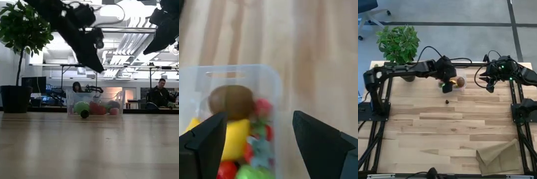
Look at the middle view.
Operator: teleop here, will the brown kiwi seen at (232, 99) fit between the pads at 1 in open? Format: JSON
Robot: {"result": false}
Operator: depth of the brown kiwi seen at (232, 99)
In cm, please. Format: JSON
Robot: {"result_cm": 21.2}
